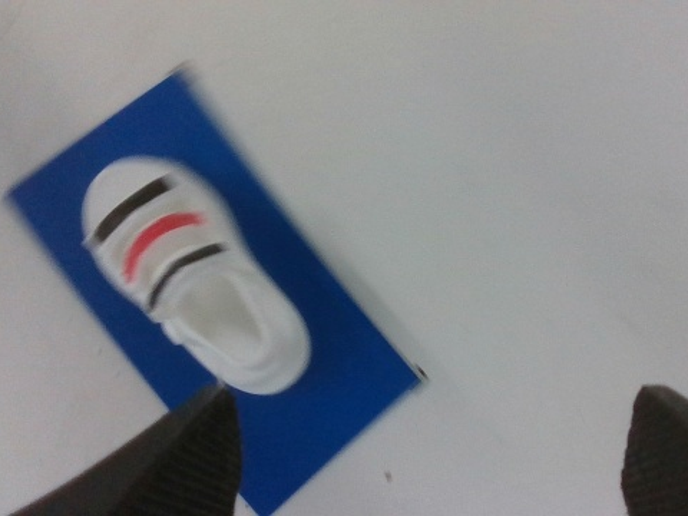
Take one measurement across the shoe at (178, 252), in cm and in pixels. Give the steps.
Real size ≈ 13.2 cm
Edge pixels: (99, 174), (300, 374)
Size in pixels = √((300 − 99)² + (374 − 174)²) = 284 px
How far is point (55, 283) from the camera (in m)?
0.305
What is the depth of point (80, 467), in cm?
29.4
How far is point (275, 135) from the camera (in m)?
0.322
